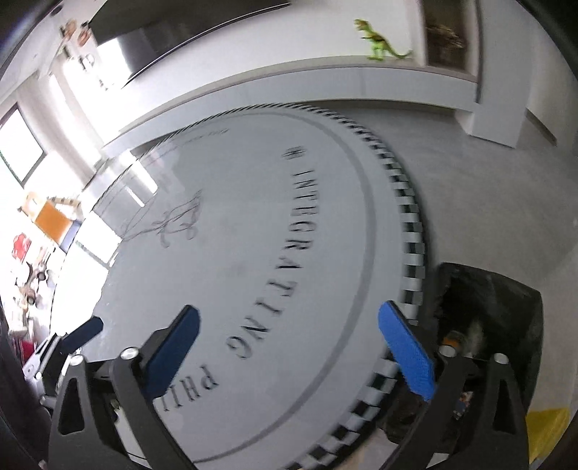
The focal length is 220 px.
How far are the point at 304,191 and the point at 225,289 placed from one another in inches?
5.84

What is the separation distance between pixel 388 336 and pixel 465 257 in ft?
2.345

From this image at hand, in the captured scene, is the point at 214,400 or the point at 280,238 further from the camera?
the point at 280,238

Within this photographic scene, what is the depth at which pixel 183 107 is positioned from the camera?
1.232 m

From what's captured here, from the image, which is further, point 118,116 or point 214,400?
point 118,116

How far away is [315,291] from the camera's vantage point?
19.4cm

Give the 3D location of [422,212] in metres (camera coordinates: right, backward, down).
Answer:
(0.146, -0.210, -0.034)

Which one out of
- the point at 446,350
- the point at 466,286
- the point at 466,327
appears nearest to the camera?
the point at 446,350

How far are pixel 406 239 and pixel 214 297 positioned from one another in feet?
0.663

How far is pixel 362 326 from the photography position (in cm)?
16.6

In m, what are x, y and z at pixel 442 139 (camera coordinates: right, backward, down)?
(0.860, -0.917, -0.586)

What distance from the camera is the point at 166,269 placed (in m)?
0.254

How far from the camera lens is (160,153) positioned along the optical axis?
19.89 inches

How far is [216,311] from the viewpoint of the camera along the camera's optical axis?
205mm

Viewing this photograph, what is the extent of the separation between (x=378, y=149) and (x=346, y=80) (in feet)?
3.179

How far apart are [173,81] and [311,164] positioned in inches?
74.48

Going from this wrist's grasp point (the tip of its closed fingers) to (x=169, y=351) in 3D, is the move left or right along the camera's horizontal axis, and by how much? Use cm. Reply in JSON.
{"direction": "left", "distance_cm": 5.1}

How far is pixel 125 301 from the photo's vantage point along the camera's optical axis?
240 mm

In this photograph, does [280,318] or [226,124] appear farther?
[226,124]

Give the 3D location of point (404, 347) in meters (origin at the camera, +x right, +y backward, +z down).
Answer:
(0.052, -0.082, 0.046)

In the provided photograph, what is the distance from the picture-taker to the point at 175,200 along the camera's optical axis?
1.111 feet

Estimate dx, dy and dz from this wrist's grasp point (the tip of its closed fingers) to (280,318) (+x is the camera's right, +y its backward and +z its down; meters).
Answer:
(-0.009, -0.058, 0.029)

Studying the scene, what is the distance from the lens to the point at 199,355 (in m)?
0.180

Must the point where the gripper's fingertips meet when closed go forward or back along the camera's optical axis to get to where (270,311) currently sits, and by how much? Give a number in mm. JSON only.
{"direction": "forward", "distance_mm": 64}

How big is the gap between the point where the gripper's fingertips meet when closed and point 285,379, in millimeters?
77

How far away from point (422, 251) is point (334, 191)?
12.3 cm

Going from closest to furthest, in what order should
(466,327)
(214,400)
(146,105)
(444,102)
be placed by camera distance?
(214,400)
(466,327)
(444,102)
(146,105)
